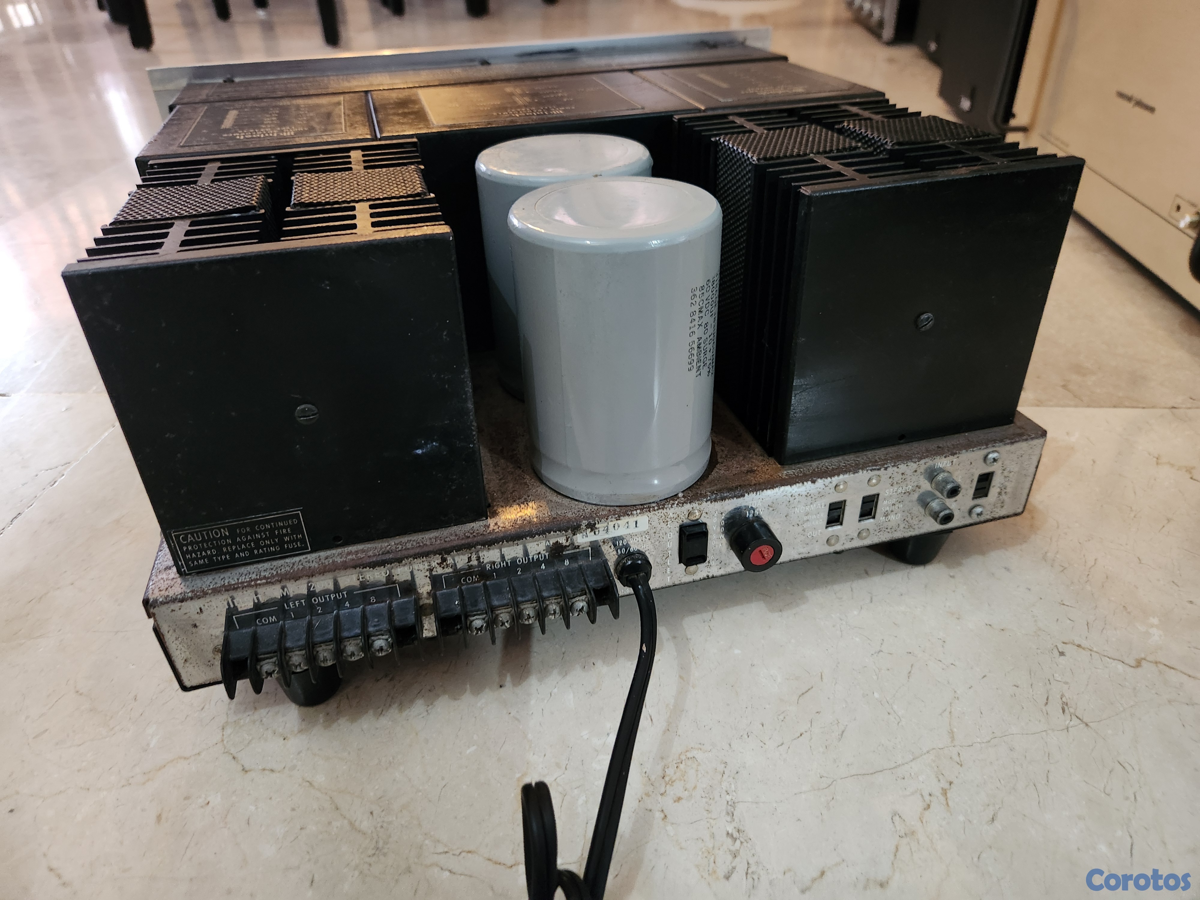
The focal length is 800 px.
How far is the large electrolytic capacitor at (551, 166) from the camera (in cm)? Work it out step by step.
Endpoints: (639, 142), (501, 384)
Actual size ≈ 13.3 cm
Apparent size = √((639 − 501)² + (384 − 142)²) = 279 px
Distance = focal length × actual size ÷ apparent size = 800 × 13.3 ÷ 279 = 38.1 cm
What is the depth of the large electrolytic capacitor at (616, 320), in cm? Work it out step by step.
Endpoints: (614, 177), (614, 505)
Actual size ≈ 13.0 cm
Apparent size = 505 − 177 = 328 px
Distance = focal length × actual size ÷ apparent size = 800 × 13.0 ÷ 328 = 31.7 cm
